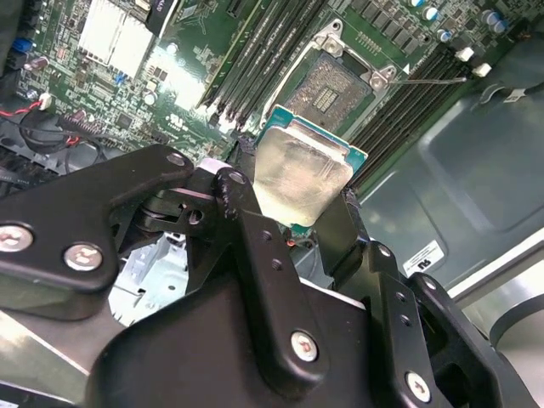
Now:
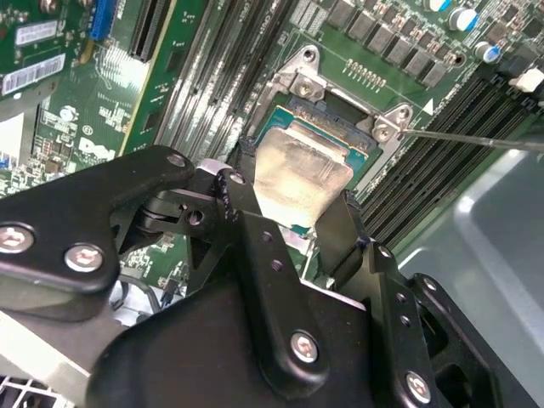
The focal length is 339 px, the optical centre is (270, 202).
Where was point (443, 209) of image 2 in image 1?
[411, 144]
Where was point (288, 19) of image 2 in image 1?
[327, 2]
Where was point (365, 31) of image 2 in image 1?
[372, 14]
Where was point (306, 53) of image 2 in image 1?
[334, 25]
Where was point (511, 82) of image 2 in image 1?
[455, 55]
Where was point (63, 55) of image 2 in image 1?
[196, 6]
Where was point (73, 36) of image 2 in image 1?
out of view
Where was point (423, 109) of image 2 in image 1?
[403, 69]
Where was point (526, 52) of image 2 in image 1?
[465, 37]
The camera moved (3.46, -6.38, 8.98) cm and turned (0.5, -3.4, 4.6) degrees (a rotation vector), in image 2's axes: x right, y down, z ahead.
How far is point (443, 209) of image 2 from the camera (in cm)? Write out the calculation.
Match in image 1: (411, 144)
Lens distortion: small
With the camera's turn undone = (411, 144) rotated by (-0.5, 3.4, -4.6) degrees = (430, 133)
Shift in y = 133 - 209 = -76 px
Pixels from centre = 133 - 202 = -69 px
Depth = (focal length * move down - pixels from centre * move ahead) / shift = (339 * (-6.38) - (-69) * 8.98) / (-76) = (-2162.82 - (-619.62)) / (-76) = -1543.2 / (-76) = 20.3 cm
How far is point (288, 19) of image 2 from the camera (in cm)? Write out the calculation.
Match in image 1: (327, 2)
Lens distortion: small
With the camera's turn undone = (327, 2) rotated by (-0.5, 3.4, -4.6) degrees = (331, -1)
Shift in x = 331 - 288 = 43 px
Pixels from centre = 331 - 270 = 61 px
Depth = (focal length * move right - pixels from centre * move ahead) / shift = (339 * 3.46 - 61 * 8.98) / 43 = (1172.94 - 547.78) / 43 = 625.16 / 43 = 14.5 cm
